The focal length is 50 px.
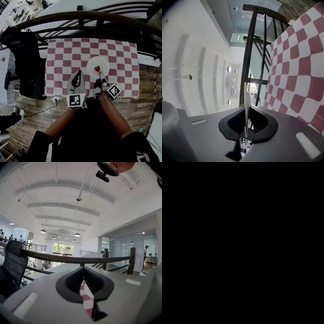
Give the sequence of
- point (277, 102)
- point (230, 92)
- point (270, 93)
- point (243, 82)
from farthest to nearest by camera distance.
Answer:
point (230, 92)
point (243, 82)
point (270, 93)
point (277, 102)

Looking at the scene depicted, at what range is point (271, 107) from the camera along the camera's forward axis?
0.340m

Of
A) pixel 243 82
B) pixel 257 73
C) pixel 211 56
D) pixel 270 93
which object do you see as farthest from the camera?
pixel 211 56

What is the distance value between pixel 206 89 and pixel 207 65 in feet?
5.432

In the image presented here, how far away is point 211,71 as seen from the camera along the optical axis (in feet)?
11.155

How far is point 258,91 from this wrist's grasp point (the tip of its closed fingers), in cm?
51.3

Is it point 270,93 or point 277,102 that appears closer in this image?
point 277,102

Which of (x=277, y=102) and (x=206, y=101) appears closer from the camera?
(x=277, y=102)

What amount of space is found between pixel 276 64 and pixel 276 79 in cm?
13.9

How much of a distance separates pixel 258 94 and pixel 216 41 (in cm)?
303.2

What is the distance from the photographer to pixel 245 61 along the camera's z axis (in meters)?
0.518

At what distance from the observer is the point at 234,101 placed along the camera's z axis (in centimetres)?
604.6

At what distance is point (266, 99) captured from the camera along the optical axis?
0.448 metres

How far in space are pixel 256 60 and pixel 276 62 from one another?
1.756 m

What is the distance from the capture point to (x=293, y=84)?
0.167m

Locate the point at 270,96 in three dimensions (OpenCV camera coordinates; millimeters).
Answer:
(244, 144, 383)

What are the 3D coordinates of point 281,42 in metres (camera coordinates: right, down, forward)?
(0.293, -0.318, 0.249)

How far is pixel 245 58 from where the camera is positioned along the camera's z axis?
1.696ft

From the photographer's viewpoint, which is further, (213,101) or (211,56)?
(213,101)

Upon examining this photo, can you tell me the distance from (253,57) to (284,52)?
187.1cm

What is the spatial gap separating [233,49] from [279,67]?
3.618 metres

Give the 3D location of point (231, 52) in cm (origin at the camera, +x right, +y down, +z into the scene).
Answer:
(-94.7, -219.2, 336.7)

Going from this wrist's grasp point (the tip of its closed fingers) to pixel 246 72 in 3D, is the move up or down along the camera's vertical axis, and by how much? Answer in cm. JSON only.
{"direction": "up", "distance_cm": 14.6}

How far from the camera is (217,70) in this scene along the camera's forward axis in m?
4.059

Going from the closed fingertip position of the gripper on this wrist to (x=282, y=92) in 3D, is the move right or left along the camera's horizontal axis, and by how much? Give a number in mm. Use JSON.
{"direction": "right", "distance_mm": 242}

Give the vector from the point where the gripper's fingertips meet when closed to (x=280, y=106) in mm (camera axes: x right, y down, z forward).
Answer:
(233, 112, 130)

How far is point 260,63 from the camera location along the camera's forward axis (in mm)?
1901
